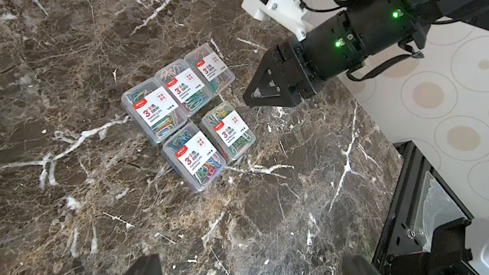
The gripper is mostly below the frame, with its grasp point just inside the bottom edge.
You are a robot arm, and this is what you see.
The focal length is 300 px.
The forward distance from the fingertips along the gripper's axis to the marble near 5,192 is 146 mm.
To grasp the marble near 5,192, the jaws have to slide left.
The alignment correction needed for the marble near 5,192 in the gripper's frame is 225 mm left and 105 mm down.
